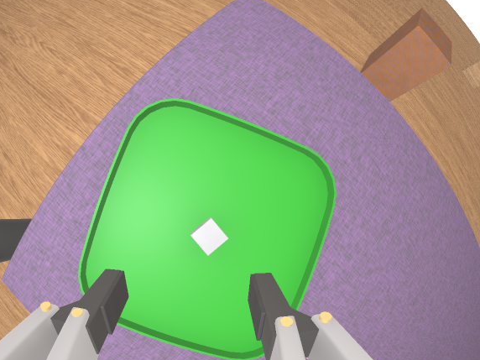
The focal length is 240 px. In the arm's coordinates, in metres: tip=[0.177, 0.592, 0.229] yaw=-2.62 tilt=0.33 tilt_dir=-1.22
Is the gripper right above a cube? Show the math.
Cube: pixel (209, 236)
Where the gripper would land: (190, 245)
Offset right in the image ≈ 0.019 m
Offset up in the image ≈ 0.012 m
Image right, in the arm's axes = (cos(yaw), sin(yaw)) = (cos(-2.62), sin(-2.62)) = (-0.867, -0.498)
Image up, in the arm's axes = (-sin(yaw), cos(yaw)) = (0.498, -0.867)
Move = offset right × image right + offset up × image up = 0.019 × (-0.867, -0.498) + 0.012 × (0.498, -0.867) = (-0.010, -0.020) m
Goal = tip + move = (0.177, 0.592) + (-0.010, -0.020) = (0.167, 0.572) m
Length of the move = √((-0.010)² + (-0.020)²) = 0.022 m
Lined up (within 0.02 m)? 0.022 ≥ 0.02, so no
